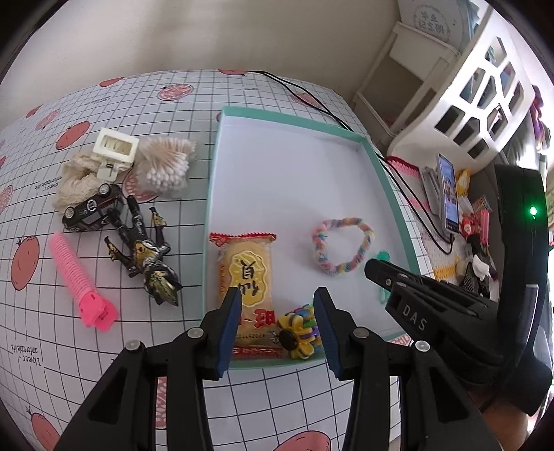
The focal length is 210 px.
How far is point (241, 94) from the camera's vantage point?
1.055ft

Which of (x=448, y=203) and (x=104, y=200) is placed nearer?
(x=104, y=200)

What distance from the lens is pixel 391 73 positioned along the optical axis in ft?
1.31

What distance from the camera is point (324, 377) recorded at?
0.16 meters

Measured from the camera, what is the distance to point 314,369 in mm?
164

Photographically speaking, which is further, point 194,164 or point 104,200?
point 194,164

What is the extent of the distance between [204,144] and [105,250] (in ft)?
0.57

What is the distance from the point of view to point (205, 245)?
0.15 meters

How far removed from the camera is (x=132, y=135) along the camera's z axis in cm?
22.1

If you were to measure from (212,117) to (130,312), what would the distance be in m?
0.28

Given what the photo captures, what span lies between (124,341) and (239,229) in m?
0.15

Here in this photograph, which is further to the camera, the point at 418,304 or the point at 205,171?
the point at 205,171

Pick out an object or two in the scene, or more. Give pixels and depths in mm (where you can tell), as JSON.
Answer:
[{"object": "yellow snack packet", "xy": [246, 274], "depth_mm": 158}, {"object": "black toy car", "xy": [92, 208]}, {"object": "teal-rimmed tray", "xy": [215, 173]}, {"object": "rainbow braided ring", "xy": [343, 246]}, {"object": "sunflower hair clip", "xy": [301, 333], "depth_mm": 138}, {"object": "pink hair roller", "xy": [76, 274]}]

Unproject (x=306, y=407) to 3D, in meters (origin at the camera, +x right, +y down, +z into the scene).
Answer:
(0.027, 0.152, 0.146)

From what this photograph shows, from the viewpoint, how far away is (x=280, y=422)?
0.14m

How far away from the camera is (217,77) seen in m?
0.34

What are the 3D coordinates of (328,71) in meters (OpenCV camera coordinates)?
(0.142, -0.458, 0.437)

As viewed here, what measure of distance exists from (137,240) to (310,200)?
0.610ft
